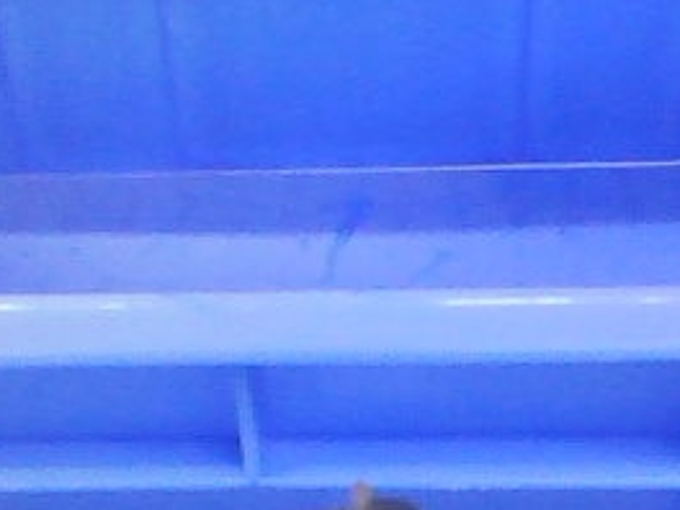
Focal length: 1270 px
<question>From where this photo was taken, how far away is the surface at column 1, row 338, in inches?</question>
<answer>6.9 inches</answer>
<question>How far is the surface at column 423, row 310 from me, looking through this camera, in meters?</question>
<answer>0.174 meters</answer>
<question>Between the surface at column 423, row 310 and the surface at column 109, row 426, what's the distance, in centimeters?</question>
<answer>5.1 centimeters</answer>
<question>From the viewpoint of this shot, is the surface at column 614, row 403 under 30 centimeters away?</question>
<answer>yep</answer>
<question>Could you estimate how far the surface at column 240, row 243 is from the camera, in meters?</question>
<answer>0.477 meters</answer>
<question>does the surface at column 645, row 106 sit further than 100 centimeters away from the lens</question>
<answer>nope</answer>
